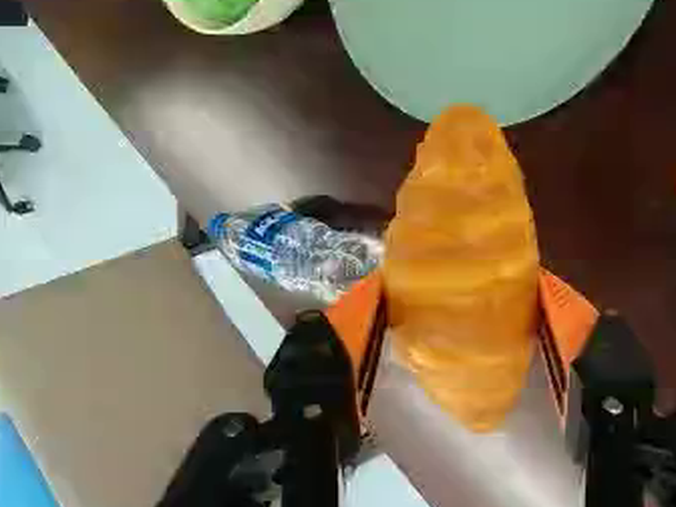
Which is further into the scene, the point at (5, 455) or the point at (658, 457)?
A: the point at (658, 457)
B: the point at (5, 455)
B
How far does the point at (499, 326) lie from the point of view of this shot?
A: 0.57 metres
B: 0.30 metres
C: 1.07 metres
D: 0.16 metres
D
What's the depth of the point at (497, 266) in this frame?
A: 0.15 metres
B: 0.54 metres
C: 0.29 metres
A
